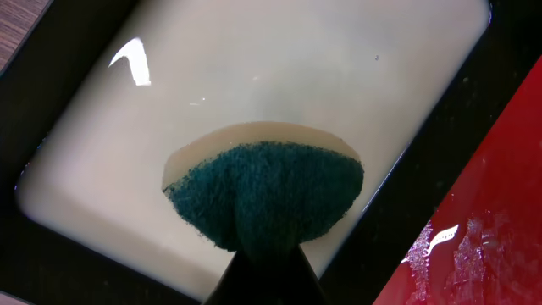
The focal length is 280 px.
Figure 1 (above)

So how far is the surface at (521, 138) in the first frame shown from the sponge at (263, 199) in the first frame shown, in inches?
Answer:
around 8.5 in
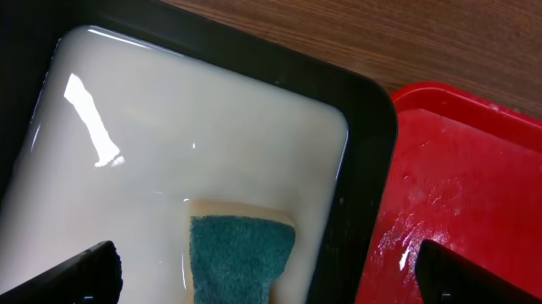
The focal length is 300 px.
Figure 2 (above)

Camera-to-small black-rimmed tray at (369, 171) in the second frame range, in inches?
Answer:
around 6.3 in
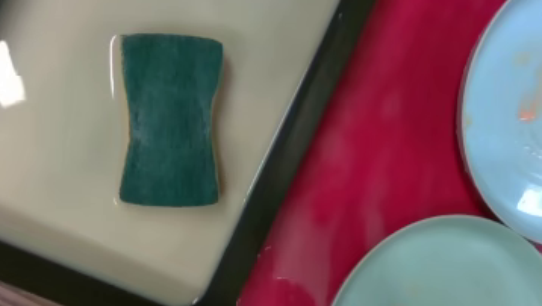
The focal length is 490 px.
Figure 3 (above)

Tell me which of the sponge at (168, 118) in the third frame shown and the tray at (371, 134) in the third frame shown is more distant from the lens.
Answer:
the tray
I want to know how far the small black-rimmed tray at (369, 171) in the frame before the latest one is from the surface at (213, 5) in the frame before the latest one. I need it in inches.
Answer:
around 5.2 in
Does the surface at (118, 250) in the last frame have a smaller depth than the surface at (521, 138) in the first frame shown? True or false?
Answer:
false
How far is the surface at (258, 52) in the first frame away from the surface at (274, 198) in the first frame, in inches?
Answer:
around 3.8 in
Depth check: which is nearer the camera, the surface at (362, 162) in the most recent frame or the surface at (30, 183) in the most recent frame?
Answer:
the surface at (30, 183) in the most recent frame
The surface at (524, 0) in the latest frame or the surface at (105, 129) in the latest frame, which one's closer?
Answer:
the surface at (105, 129) in the latest frame
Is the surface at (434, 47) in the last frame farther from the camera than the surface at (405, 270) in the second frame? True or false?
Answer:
true
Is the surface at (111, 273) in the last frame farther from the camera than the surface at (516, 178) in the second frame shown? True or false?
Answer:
true
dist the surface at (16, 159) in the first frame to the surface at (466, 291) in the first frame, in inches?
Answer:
around 11.5 in
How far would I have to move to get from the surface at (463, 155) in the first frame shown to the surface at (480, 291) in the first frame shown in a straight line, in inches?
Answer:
around 5.3 in
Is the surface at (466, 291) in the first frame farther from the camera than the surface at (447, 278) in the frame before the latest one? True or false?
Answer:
true
